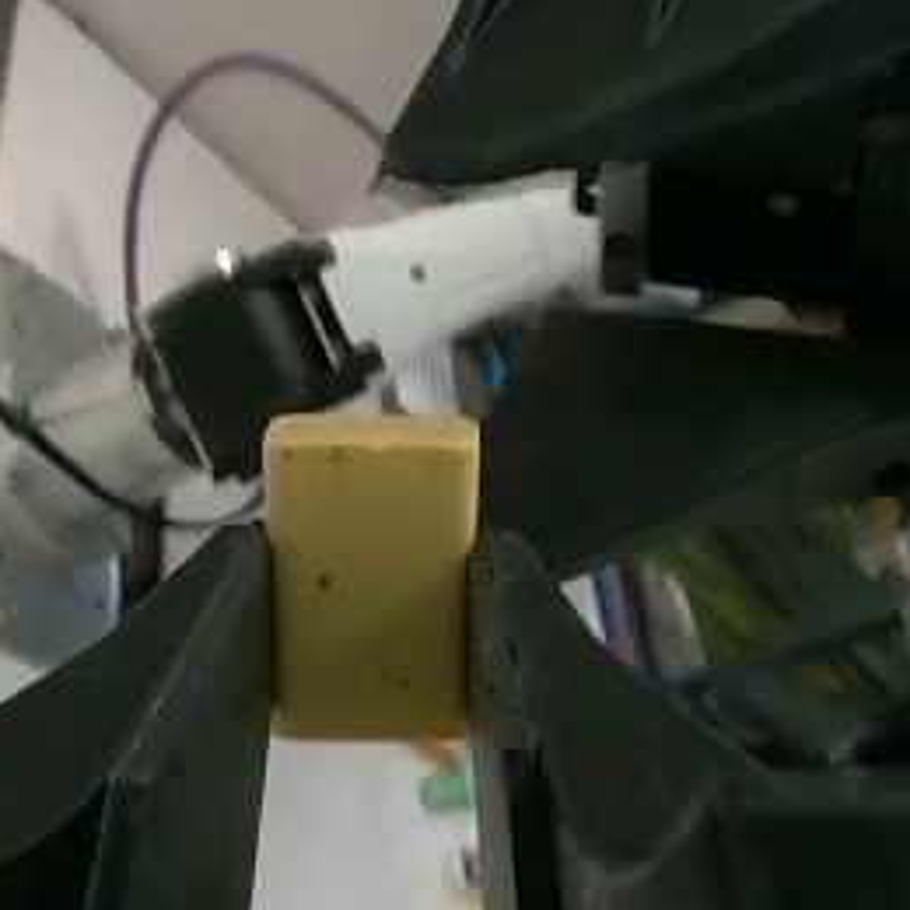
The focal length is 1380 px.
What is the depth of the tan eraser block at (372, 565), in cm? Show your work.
Real size ≈ 3.2 cm
Opposite edges: (372, 418), (372, 740)
Size in pixels = 740 − 418 = 322 px
Depth = focal length × real size / size in pixels = 1380 × 3.2 / 322 = 13.7 cm
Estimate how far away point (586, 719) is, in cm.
8.8
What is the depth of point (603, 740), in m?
0.086
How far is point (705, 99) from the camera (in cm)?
15.5
